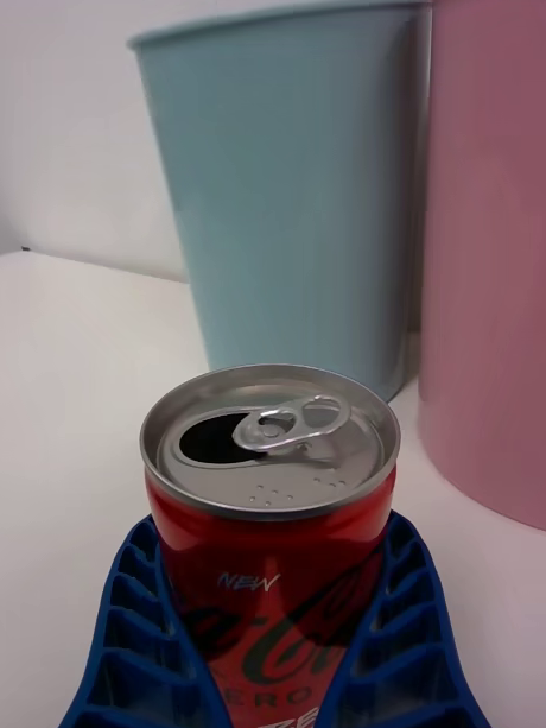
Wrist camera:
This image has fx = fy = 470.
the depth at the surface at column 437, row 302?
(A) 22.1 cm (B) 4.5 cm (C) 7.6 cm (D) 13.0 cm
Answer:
A
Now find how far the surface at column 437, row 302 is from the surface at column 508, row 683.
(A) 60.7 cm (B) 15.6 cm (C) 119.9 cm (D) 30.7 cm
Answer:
B
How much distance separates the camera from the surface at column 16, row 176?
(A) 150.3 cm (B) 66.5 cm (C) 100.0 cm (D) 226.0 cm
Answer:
B
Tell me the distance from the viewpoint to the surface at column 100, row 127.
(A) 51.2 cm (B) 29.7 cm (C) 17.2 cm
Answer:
A
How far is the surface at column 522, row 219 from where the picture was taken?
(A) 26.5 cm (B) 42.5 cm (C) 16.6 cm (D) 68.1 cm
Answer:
C
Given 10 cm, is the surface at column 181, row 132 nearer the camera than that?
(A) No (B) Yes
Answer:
A
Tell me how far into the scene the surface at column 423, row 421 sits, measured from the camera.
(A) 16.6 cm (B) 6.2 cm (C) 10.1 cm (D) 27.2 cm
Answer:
D
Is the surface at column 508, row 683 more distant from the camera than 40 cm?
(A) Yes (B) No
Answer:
B
